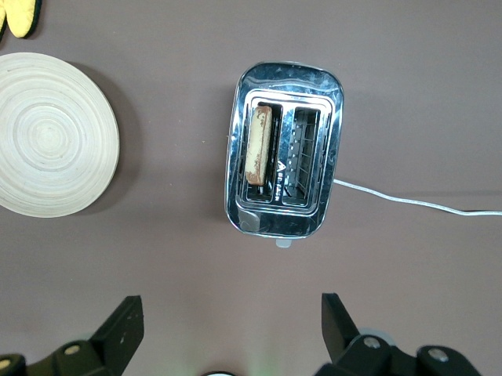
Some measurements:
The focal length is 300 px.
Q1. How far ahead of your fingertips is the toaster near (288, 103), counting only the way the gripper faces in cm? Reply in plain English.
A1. 27.0 cm more.

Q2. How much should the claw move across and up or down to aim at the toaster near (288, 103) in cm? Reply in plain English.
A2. It needs 6.2 cm to the right and 14.7 cm up.

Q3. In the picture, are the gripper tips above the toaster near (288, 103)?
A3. No.

